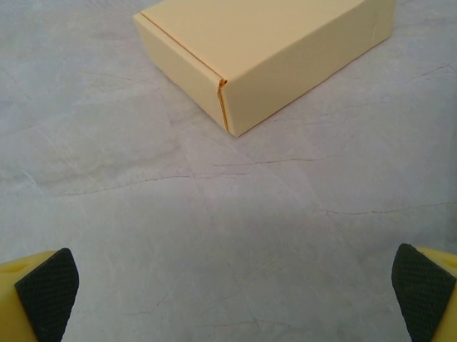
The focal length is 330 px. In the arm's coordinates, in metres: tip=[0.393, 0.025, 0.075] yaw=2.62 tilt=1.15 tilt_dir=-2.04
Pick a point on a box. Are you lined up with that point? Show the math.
Box: pixel (251, 38)
Spot straight below the gripper: (250, 316)
Gap right in the picture ~ 0.009 m
Gap up in the picture ~ 0.139 m
Picture right, in the arm's axes = (cos(yaw), sin(yaw)) = (cos(2.62), sin(2.62)) = (-0.867, 0.498)
Picture up, in the arm's axes = (-sin(yaw), cos(yaw)) = (-0.498, -0.867)
Move = gap right * picture right + gap up * picture up = 0.009 * (-0.867, 0.498) + 0.139 * (-0.498, -0.867) = (-0.077, -0.116) m
New position = tip + move = (0.393, 0.025) + (-0.077, -0.116) = (0.316, -0.091) m
Length of the move = sqrt((-0.077)**2 + (-0.116)**2) = 0.139 m
Lined up (within 0.02 m)? 0.139 >= 0.02, so no
